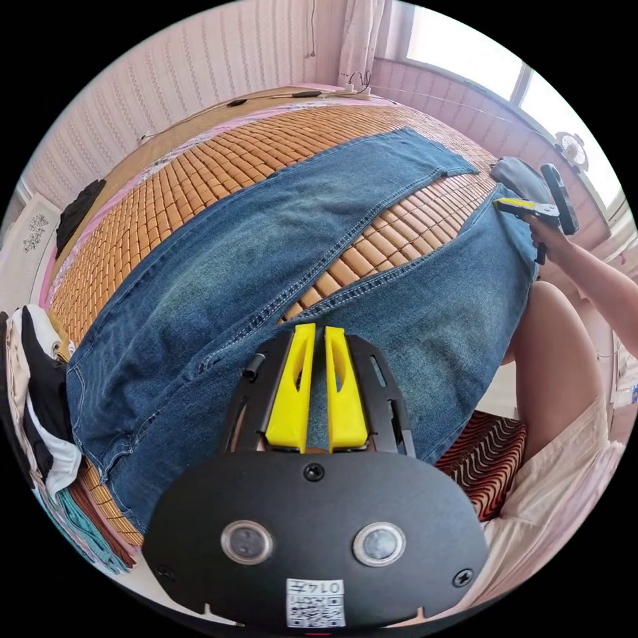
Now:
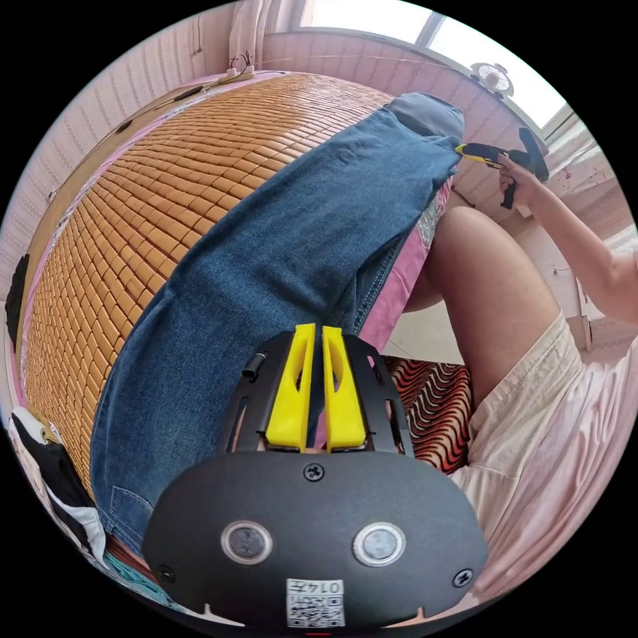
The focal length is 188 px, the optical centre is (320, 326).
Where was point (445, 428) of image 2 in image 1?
[494, 480]
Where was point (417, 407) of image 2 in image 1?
[472, 458]
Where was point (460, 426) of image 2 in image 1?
[506, 480]
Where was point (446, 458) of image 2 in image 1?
[486, 506]
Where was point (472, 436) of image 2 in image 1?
[512, 488]
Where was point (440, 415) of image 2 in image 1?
[493, 469]
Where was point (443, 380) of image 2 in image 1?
[502, 435]
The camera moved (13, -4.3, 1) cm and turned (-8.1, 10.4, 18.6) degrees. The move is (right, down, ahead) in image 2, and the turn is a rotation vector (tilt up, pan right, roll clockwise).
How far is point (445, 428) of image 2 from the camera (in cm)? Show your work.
Same point in image 1: (494, 480)
Lens distortion: too large to triangulate
Estimated depth ≈ 24.9 cm
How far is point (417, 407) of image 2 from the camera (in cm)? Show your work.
Same point in image 1: (472, 458)
Lens distortion: too large to triangulate
Estimated depth ≈ 32.4 cm
